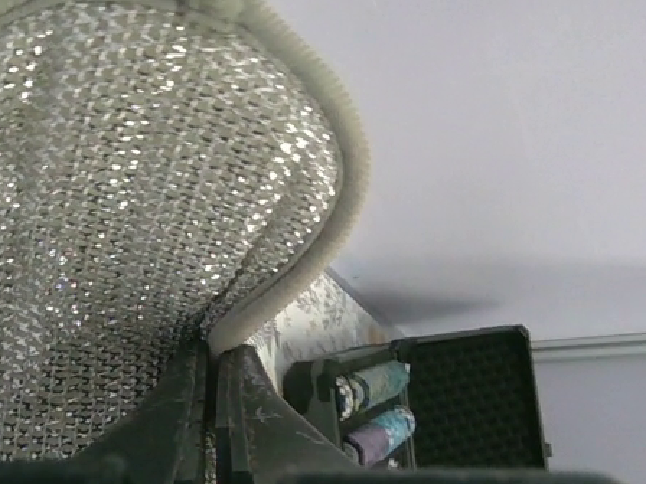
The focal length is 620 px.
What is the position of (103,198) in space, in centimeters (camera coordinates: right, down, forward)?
(-4.4, -0.9, 12.0)

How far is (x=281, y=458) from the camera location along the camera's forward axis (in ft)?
0.25

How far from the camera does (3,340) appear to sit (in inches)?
4.84

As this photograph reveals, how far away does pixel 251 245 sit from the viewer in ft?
0.43

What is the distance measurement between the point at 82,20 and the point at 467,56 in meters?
0.36

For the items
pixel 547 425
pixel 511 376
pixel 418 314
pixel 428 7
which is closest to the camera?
pixel 428 7

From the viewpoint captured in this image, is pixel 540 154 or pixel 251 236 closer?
pixel 251 236

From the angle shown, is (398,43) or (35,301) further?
(398,43)

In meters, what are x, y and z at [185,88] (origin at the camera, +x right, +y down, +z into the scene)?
(-0.026, -0.029, 0.117)

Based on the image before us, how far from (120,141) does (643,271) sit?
76.5cm

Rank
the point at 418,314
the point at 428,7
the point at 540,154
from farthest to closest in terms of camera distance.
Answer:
the point at 418,314 > the point at 540,154 > the point at 428,7

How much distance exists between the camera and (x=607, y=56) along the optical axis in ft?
1.44

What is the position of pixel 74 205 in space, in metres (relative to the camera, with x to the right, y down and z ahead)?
(-0.050, -0.008, 0.120)

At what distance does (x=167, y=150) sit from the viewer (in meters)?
0.12

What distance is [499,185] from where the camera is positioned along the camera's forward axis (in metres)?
0.59

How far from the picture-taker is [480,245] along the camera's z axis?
712 mm

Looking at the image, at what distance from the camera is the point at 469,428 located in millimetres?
785

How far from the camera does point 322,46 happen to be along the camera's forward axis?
0.43m

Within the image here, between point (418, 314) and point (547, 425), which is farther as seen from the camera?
point (547, 425)

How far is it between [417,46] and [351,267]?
384 millimetres

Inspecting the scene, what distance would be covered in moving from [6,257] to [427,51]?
0.36 metres

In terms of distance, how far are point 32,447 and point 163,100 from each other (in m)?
0.08

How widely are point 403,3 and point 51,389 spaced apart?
337mm
